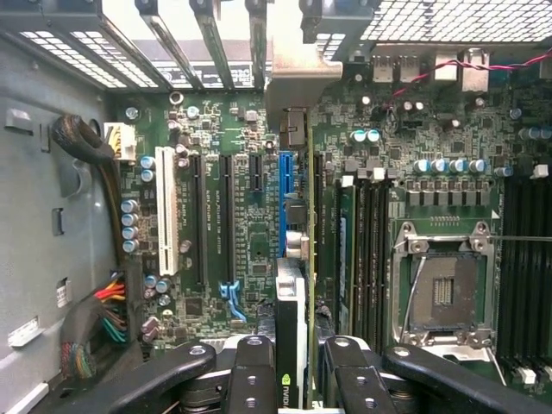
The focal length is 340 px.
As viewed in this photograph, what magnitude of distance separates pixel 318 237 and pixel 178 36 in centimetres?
15.3

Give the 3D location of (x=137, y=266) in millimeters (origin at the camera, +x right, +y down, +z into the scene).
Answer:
(-95, 38, 232)

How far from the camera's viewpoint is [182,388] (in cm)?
9.2

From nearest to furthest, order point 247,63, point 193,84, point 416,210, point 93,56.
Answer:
point 93,56, point 247,63, point 193,84, point 416,210

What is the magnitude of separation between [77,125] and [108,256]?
9.4 centimetres

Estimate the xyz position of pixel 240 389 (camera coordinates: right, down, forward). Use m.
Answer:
(-0.008, 0.042, 0.080)

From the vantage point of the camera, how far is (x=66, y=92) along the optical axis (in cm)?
18.4

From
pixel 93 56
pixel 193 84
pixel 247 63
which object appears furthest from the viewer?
pixel 193 84

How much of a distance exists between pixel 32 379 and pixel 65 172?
0.340ft

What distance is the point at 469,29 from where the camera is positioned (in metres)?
0.184

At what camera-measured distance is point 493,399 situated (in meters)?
0.077

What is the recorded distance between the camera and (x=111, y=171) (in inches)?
8.78

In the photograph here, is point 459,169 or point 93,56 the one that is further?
point 459,169

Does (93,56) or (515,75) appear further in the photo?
(515,75)

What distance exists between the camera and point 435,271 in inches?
9.69

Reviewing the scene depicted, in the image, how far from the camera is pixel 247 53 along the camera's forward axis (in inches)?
6.66

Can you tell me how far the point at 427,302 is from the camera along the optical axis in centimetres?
24.8

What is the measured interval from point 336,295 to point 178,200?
0.131 metres

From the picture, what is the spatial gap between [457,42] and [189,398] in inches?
9.04

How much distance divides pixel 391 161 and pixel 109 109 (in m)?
0.198

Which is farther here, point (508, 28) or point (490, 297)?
point (490, 297)

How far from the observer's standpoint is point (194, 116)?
0.762ft

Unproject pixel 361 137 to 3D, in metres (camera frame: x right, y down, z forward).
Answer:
(0.059, -0.050, 0.230)
